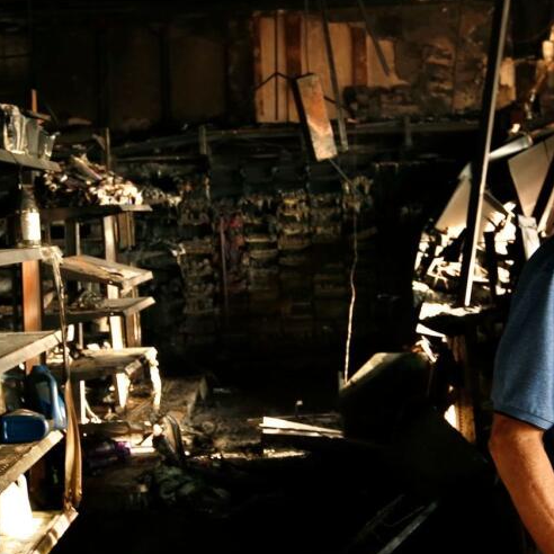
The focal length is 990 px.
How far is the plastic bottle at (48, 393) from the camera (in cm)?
424.2
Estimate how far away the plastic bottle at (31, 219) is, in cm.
496.9
